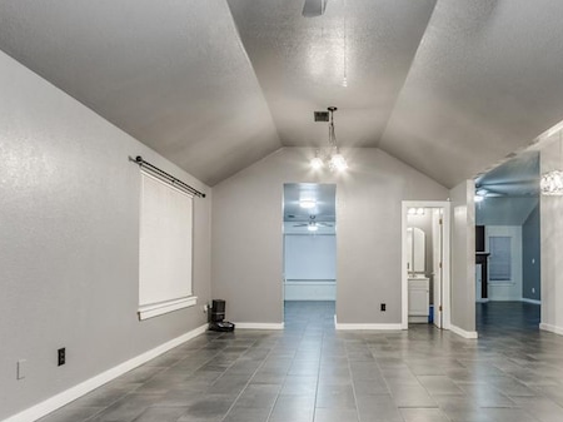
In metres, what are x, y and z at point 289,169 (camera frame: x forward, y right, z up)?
(7.27, 0.15, 0.66)

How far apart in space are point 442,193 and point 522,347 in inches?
107

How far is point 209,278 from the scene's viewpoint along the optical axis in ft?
23.5

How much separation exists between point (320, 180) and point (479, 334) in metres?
3.43

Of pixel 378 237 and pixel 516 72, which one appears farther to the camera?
pixel 378 237

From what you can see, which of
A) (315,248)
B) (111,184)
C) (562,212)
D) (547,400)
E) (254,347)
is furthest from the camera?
(315,248)

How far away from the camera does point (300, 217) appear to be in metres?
11.9

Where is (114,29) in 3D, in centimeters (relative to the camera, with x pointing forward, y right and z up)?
(297, -106, 115)

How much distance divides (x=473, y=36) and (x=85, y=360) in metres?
3.89

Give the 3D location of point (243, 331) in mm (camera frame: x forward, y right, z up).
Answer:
(6883, -591, -1895)

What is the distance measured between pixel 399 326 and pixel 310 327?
147cm

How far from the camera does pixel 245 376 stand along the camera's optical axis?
4101 mm

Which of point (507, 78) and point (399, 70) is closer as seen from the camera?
point (507, 78)

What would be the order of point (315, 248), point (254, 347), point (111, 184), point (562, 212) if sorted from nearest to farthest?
point (111, 184) → point (254, 347) → point (562, 212) → point (315, 248)

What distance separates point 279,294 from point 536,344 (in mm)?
3747

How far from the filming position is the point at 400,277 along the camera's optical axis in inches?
273

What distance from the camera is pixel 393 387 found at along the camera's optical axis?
3.65 meters

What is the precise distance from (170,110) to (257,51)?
105cm

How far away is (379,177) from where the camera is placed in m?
7.17

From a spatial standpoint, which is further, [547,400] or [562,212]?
[562,212]

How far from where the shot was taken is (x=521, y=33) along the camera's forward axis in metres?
2.93

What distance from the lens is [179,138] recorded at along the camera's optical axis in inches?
200

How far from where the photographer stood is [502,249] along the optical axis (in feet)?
40.7
